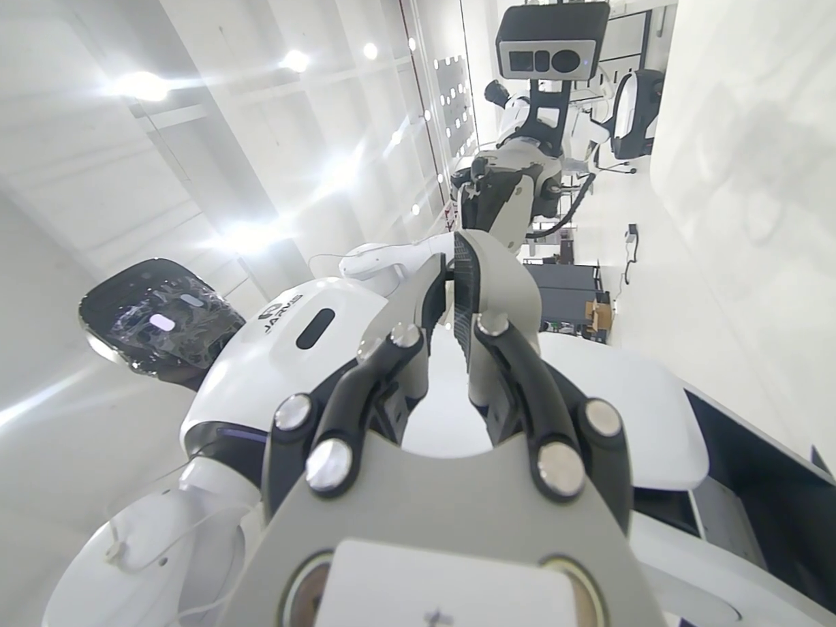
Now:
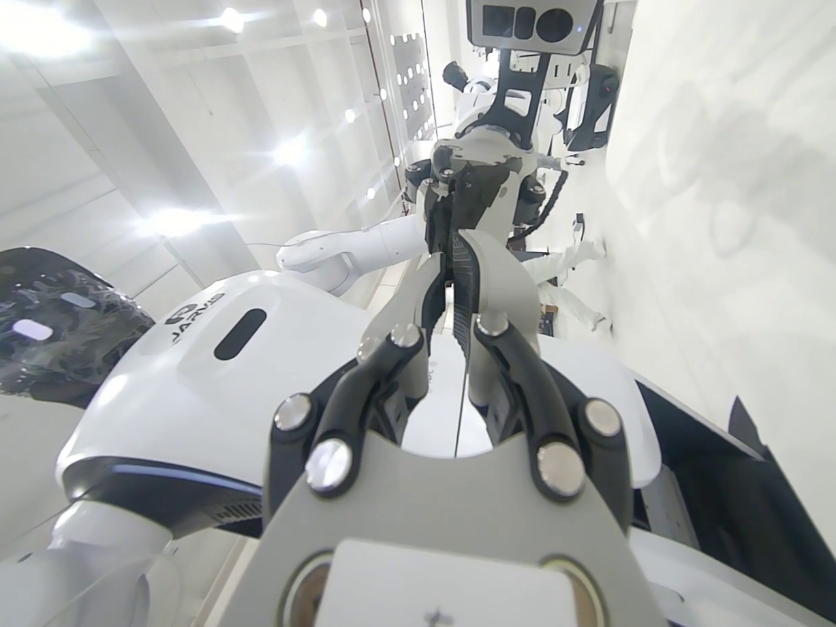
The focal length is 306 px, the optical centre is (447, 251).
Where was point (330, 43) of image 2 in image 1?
[379, 73]
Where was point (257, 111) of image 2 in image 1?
[316, 139]
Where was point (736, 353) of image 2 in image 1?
[779, 349]
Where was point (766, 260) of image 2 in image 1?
[802, 255]
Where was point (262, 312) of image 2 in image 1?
[331, 311]
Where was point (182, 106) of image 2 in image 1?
[256, 139]
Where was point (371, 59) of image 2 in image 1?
[416, 84]
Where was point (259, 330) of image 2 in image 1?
[329, 326]
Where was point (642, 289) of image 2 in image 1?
[708, 302]
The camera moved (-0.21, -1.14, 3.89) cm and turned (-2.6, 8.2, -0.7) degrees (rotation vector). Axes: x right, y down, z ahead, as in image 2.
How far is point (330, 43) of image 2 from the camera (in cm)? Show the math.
Same point in image 1: (379, 73)
Lens distortion: small
Corrected for the turn = (379, 73) rotated by (2.6, -8.2, 0.7) degrees = (331, 44)
Shift in x = 331 − 330 = 1 px, too small to triangulate
Estimated depth ≈ 545.3 cm
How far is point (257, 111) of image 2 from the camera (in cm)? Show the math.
Same point in image 1: (316, 139)
Lens distortion: small
Corrected for the turn = (316, 139) rotated by (2.6, -8.2, 0.7) degrees = (259, 111)
Shift in x = 259 − 257 = 2 px, too small to triangulate
Estimated depth ≈ 442.4 cm
